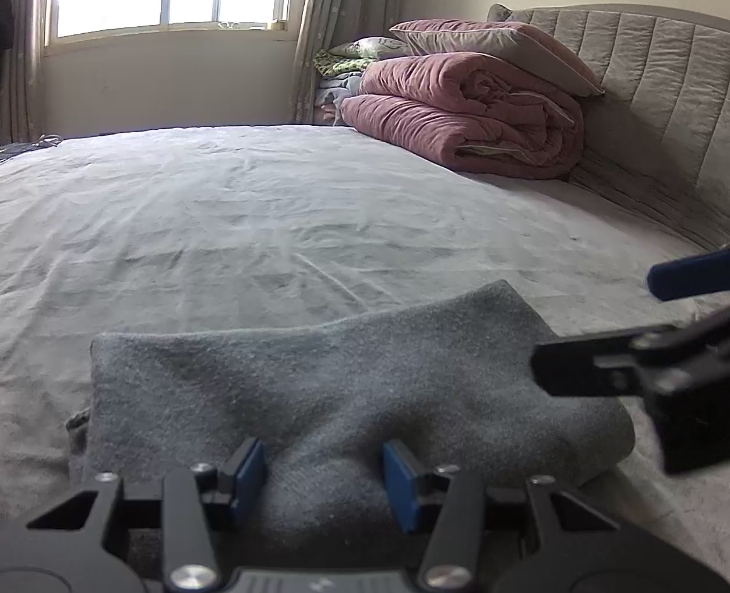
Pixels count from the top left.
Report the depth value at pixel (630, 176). 1.000 m
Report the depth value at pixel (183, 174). 0.664 m
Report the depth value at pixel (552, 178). 1.125 m
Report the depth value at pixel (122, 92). 1.923 m
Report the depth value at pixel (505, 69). 0.979 m
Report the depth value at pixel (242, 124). 2.253 m
